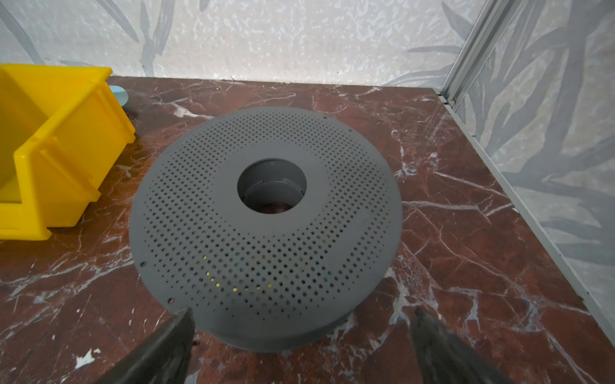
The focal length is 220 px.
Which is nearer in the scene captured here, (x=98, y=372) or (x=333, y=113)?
(x=98, y=372)

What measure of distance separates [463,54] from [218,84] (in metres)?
0.450

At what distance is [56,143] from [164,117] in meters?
0.158

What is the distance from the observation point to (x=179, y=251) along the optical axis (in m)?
0.135

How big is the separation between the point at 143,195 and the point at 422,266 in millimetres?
245

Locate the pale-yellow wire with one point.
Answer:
(218,285)

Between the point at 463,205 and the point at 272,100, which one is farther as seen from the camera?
the point at 272,100

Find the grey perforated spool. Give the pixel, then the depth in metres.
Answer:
(199, 199), 0.160 metres

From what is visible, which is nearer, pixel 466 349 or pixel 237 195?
pixel 466 349

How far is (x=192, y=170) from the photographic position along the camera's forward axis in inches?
6.93

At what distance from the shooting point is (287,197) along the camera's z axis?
0.748 ft

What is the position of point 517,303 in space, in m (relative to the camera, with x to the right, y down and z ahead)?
(0.191, 0.090, 0.189)

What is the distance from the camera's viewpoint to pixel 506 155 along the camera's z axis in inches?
13.46

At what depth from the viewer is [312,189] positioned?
0.170 m

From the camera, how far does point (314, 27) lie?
37.9 cm

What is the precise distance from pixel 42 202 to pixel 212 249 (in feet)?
0.553

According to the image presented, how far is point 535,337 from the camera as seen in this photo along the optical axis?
174mm

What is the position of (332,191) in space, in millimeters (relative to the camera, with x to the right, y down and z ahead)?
(26, -2, 170)

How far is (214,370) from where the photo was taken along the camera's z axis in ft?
0.507
